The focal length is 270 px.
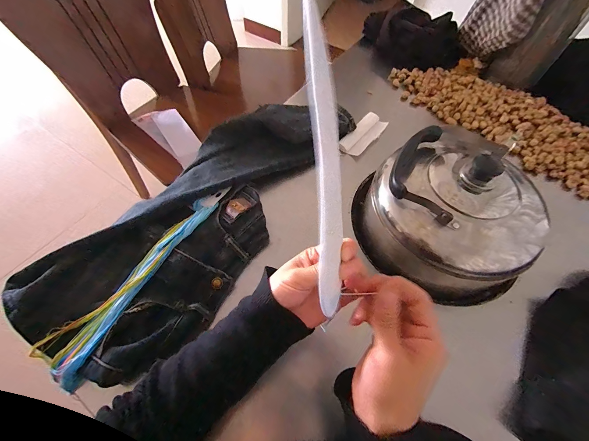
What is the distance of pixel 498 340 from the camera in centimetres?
38.6

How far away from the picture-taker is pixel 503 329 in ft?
1.277

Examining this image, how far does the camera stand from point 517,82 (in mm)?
662

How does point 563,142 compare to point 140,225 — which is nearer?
point 140,225

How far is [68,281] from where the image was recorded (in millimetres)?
385

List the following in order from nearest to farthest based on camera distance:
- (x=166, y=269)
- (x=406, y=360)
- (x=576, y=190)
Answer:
1. (x=406, y=360)
2. (x=166, y=269)
3. (x=576, y=190)

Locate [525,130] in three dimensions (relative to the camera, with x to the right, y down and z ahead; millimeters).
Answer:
(501, -196, 577)

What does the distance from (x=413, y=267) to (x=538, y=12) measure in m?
0.632

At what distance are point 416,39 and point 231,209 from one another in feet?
2.227

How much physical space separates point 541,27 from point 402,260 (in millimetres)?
642

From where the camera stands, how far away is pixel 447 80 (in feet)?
2.226

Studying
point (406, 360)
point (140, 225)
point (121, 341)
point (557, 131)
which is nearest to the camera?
point (406, 360)

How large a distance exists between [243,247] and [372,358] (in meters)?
0.269

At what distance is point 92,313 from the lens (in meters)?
0.370

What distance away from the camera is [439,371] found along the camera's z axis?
0.197 meters

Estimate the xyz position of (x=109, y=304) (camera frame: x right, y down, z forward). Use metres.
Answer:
(-0.258, 0.117, 0.371)

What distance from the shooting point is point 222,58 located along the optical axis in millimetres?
1177

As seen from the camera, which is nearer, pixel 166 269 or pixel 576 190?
pixel 166 269

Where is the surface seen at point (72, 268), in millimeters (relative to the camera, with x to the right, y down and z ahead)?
(-328, 71, 393)

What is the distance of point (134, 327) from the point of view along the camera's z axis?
348 millimetres

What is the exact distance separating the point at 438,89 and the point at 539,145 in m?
0.254

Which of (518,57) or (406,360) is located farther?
(518,57)

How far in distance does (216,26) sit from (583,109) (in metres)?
1.230
